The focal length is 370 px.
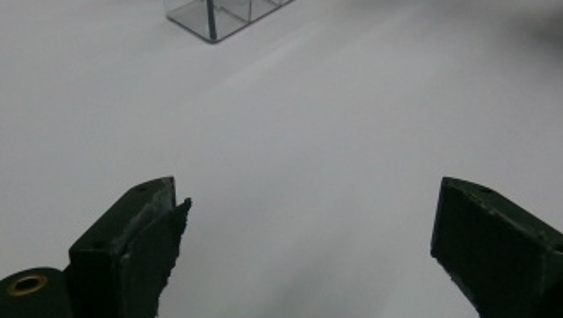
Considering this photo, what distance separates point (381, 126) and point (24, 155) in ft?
0.736

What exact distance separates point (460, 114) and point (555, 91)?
3.85 inches

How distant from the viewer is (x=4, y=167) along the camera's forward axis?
206 millimetres

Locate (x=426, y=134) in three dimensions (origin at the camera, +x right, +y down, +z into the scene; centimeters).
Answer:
(9.9, -1.6, 25.9)

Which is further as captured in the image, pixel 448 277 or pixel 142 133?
pixel 142 133

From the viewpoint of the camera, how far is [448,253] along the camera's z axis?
0.094 meters

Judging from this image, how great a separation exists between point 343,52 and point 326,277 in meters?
0.194

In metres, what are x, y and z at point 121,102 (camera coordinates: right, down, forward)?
(-0.107, -0.038, 0.248)

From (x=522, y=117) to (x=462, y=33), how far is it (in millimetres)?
108

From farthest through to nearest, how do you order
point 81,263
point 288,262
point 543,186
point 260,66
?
point 260,66
point 543,186
point 288,262
point 81,263

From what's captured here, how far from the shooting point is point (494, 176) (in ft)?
0.797

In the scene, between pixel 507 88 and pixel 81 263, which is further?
pixel 507 88

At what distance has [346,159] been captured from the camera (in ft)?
0.780

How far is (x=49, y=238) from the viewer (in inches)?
7.18

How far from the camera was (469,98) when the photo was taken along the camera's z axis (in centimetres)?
29.0

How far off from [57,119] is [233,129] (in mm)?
111

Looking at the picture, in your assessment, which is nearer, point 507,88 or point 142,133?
point 142,133

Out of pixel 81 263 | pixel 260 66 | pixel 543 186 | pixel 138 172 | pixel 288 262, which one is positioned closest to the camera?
pixel 81 263

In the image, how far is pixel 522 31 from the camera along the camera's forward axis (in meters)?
0.364

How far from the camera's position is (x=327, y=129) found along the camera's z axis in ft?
0.827

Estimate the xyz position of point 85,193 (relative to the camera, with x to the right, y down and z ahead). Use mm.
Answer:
(-108, 19, 201)

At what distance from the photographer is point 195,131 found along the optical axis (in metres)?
0.239

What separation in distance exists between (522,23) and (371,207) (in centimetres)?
29.0
